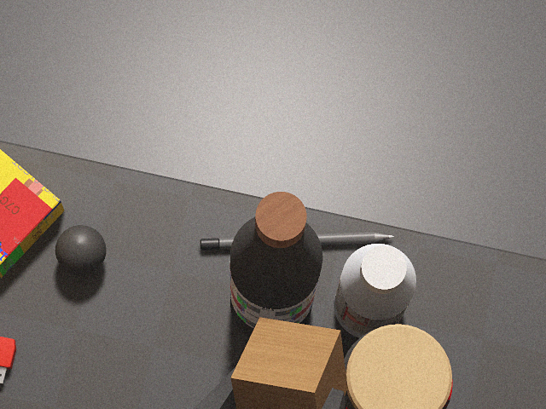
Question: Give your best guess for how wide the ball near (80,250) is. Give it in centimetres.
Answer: That'd be about 3.6cm.

